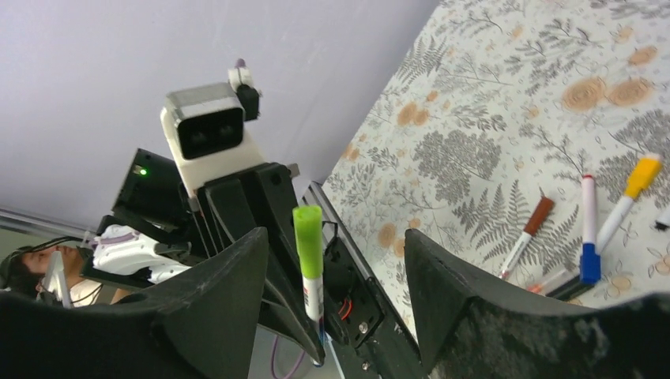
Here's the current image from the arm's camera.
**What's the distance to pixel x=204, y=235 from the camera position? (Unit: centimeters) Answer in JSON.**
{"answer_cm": 23.3}

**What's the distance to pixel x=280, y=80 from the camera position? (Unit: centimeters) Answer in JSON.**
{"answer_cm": 66.7}

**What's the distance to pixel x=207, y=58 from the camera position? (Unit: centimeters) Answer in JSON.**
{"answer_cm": 61.0}

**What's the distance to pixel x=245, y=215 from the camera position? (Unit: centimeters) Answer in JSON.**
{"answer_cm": 21.8}

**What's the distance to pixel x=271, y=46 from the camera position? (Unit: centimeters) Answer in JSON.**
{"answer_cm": 63.2}

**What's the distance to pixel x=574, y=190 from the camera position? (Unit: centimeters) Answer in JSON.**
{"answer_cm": 33.5}

